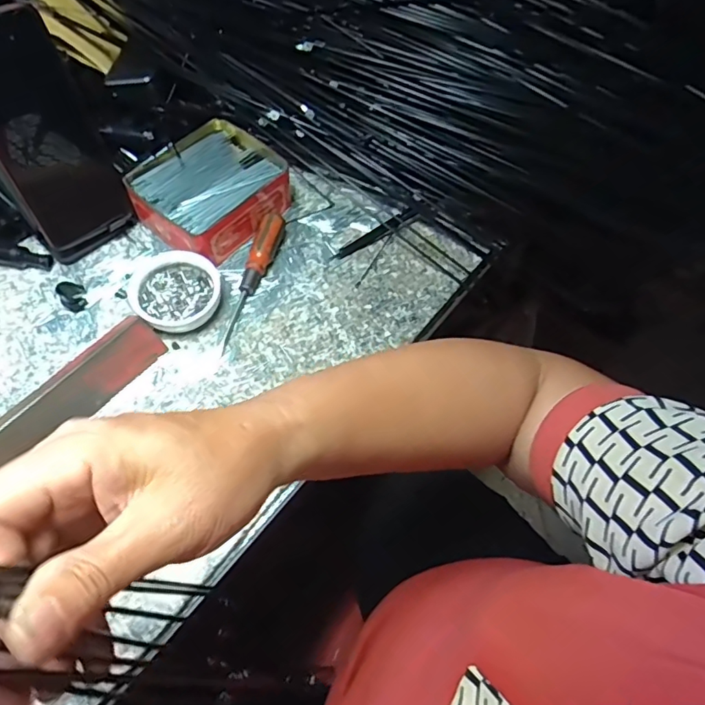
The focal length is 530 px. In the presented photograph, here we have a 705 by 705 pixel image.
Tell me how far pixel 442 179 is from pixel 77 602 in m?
0.453

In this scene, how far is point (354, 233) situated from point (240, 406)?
1.088ft

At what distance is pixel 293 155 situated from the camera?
1.702 ft

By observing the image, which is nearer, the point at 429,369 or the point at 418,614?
the point at 429,369

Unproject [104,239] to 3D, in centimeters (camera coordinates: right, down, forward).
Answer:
(-22.8, -10.4, 48.8)

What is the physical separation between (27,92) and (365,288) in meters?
0.305

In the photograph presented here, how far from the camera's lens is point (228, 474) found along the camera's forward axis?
0.642ft

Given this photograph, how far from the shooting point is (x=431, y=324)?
0.486 metres

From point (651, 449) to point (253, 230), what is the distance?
372 millimetres

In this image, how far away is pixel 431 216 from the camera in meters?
0.519

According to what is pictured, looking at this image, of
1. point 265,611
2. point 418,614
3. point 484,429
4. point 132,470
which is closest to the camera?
point 132,470

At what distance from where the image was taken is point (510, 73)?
50.9 cm

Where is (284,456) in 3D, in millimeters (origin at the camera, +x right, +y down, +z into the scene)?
(-29, 44, 224)

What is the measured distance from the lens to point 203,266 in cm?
46.4

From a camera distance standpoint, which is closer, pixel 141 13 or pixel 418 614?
pixel 418 614

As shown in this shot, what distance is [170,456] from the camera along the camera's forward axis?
18.7cm

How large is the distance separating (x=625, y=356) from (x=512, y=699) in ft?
2.400

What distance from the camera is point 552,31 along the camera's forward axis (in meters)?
0.511

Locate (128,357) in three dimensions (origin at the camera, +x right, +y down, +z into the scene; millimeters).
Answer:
(-180, 4, 426)

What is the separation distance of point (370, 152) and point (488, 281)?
41.4cm

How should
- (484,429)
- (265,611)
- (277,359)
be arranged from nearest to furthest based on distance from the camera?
(484,429)
(277,359)
(265,611)

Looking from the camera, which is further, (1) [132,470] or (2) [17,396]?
(2) [17,396]

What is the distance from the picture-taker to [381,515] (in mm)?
496
